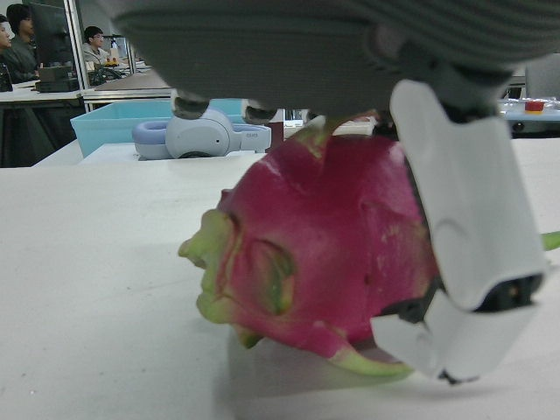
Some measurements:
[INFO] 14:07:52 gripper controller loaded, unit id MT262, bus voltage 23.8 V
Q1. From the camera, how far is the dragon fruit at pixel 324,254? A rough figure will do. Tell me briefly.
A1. It's about 146 mm away.

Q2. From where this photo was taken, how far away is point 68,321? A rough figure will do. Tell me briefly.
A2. Approximately 230 mm.

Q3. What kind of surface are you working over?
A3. I'm working over a white tabletop.

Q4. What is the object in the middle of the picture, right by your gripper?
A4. It's a dragon fruit.

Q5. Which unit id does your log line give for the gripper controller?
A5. The log line gives the unit id as MT262.

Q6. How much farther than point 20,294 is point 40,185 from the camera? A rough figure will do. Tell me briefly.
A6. Close to 201 mm.

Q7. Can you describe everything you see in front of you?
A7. My grey and white robotic fingers are around a pinkish-red dragon fruit with green-tipped scales. Behind it are a light blue bin and a pale blue-grey device with rounded parts. Some people are sitting at desks in the background on the left.

